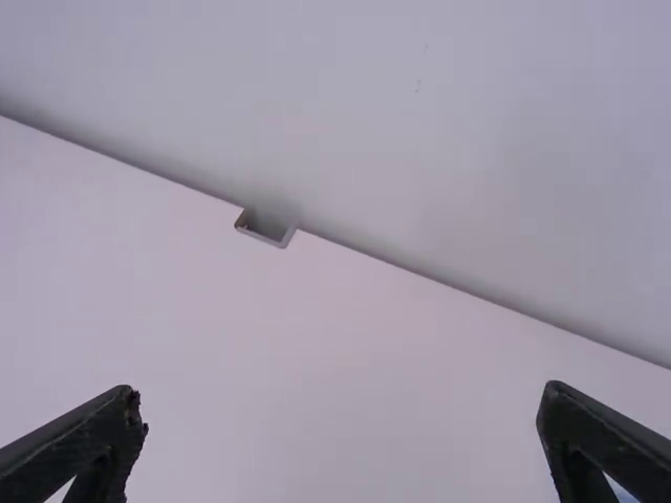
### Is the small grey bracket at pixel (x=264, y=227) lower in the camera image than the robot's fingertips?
no

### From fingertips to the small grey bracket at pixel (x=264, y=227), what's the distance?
41.7 centimetres

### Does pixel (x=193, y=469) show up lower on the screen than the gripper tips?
yes

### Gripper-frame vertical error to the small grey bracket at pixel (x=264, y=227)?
11.3 centimetres down

